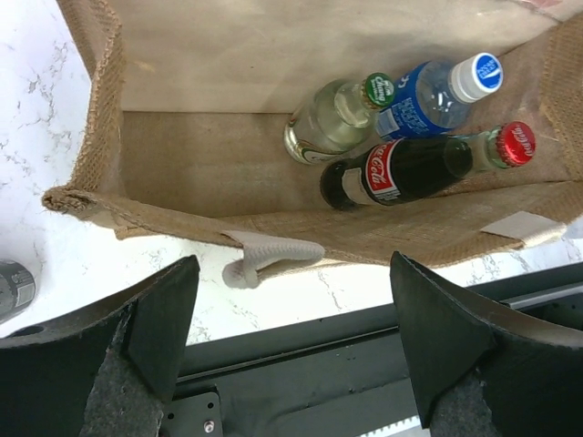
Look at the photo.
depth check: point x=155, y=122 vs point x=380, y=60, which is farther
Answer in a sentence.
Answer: Depth comparison of point x=155, y=122 and point x=380, y=60: the farther is point x=155, y=122.
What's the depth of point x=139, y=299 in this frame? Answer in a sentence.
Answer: As far as I can tell, point x=139, y=299 is 3.8 inches from the camera.
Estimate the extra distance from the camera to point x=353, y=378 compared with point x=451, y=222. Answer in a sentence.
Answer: Subtracting the depth of point x=451, y=222 from that of point x=353, y=378 gives 7.2 inches.
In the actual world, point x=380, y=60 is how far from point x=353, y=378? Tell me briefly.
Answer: Straight-line distance, point x=380, y=60 to point x=353, y=378: 14.2 inches.
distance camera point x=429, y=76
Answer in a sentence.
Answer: Along the camera's viewing axis, point x=429, y=76 is 11.3 inches out.
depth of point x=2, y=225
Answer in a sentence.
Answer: As far as I can tell, point x=2, y=225 is 12.9 inches from the camera.
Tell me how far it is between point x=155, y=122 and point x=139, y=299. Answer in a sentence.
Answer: The Euclidean distance from point x=155, y=122 to point x=139, y=299 measures 12.6 inches.
